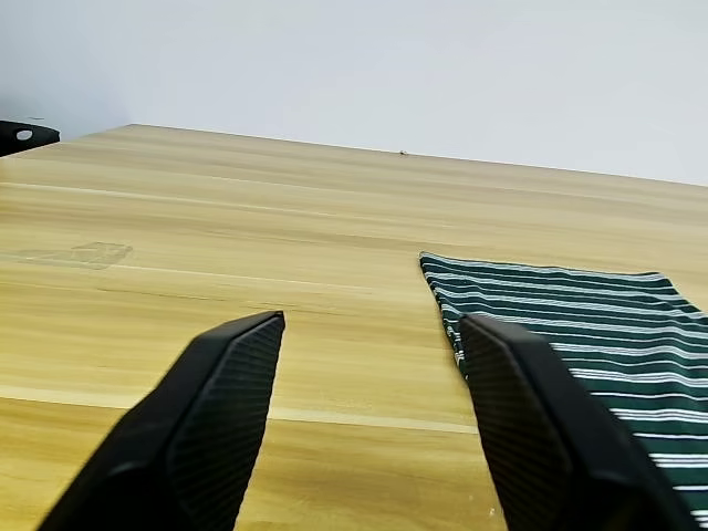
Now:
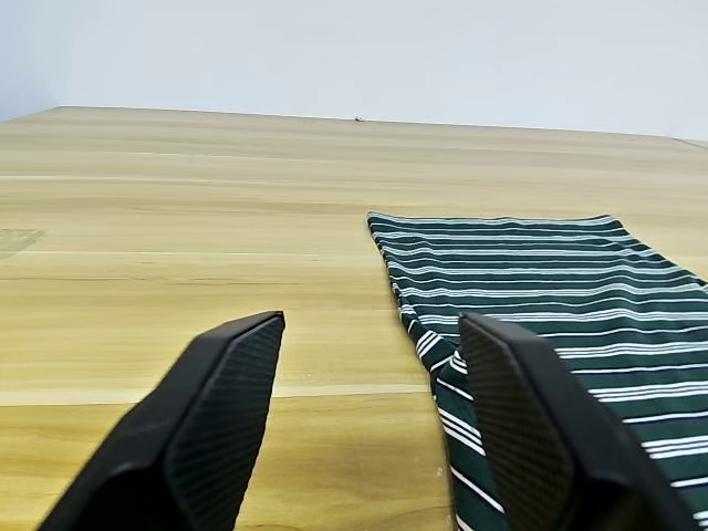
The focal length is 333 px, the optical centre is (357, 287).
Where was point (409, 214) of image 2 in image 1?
[458, 255]
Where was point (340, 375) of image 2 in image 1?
[397, 408]
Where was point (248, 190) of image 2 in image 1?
[308, 221]
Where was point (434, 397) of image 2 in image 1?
hidden
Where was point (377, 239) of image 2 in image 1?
[430, 279]
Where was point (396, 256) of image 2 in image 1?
[449, 298]
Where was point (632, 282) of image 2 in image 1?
[681, 345]
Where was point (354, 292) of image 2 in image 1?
[408, 329]
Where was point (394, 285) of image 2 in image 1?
[449, 329]
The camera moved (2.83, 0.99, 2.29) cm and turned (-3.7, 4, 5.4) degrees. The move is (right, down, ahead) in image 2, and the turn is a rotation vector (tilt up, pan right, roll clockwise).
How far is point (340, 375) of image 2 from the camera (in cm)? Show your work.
In image 1: (397, 408)
Lens distortion: small
With the camera's turn undone = (397, 408) rotated by (3.7, -4, -5.4) degrees = (383, 380)
Shift in x = 383 - 340 = 43 px
Pixels from centre = 383 - 357 = 26 px
Depth = (focal length * move right - pixels from centre * move ahead) / shift = (333 * 2.83 - 26 * 2.29) / 43 = (942.39 - 59.54) / 43 = 882.85 / 43 = 20.5 cm
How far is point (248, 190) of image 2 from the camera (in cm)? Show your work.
In image 1: (308, 221)
Lens distortion: small
With the camera's turn undone = (308, 221) rotated by (3.7, -4, -5.4) degrees = (276, 203)
Shift in x = 276 - 248 = 28 px
Pixels from centre = 276 - 357 = -81 px
Depth = (focal length * move right - pixels from centre * move ahead) / shift = (333 * 2.83 - (-81) * 2.29) / 28 = (942.39 - (-185.49)) / 28 = 1127.88 / 28 = 40.3 cm
